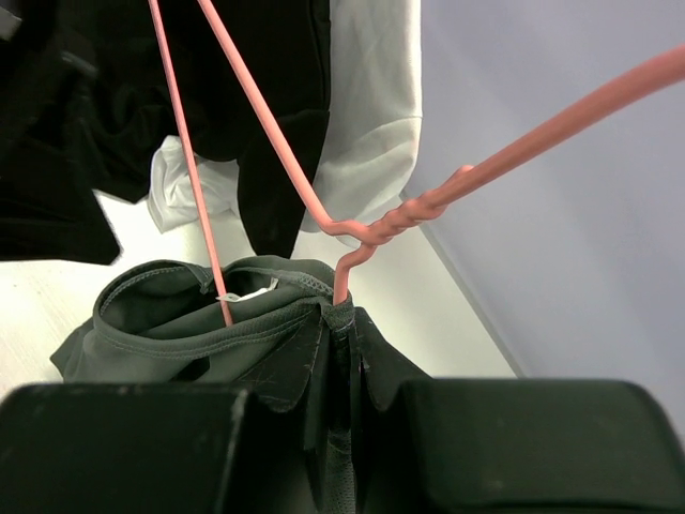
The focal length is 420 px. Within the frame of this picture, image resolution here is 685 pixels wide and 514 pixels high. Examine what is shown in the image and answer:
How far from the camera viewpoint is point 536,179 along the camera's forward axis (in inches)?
22.18

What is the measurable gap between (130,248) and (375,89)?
0.31 metres

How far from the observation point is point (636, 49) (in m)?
0.43

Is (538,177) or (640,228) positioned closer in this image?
(640,228)

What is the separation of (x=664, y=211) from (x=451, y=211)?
27.8cm

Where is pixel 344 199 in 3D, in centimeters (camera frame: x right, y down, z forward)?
(0.5, -5.0, 38.5)

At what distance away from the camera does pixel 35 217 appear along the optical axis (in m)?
0.18

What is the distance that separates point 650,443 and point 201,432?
0.04 m

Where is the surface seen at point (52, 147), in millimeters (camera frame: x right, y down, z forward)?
(-108, -41, 158)

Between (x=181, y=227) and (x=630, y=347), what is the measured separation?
623 mm

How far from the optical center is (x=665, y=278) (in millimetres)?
515

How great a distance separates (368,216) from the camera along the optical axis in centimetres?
37.8

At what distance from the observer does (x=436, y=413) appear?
0.113 feet

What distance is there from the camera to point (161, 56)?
0.50 meters

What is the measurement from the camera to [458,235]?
0.69 m

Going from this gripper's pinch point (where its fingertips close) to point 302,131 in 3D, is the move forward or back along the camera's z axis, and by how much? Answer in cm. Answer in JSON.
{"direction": "forward", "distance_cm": 17.5}

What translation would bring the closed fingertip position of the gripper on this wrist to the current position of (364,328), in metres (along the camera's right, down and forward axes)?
(0.007, -0.001, -0.032)

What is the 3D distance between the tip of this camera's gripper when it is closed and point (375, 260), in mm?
486

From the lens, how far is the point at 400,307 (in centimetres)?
62.8

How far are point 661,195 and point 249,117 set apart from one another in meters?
0.47

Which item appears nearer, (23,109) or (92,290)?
(23,109)

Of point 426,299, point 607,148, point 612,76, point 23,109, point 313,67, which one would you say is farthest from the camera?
point 426,299

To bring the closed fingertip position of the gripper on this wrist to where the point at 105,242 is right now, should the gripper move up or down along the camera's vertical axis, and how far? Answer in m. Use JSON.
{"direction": "up", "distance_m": 0.027}

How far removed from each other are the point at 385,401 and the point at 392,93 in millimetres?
315

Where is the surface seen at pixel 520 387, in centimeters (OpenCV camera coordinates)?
(1.4, 1.0, 3.3)

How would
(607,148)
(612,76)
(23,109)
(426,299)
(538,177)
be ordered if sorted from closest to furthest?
(23,109)
(612,76)
(607,148)
(538,177)
(426,299)
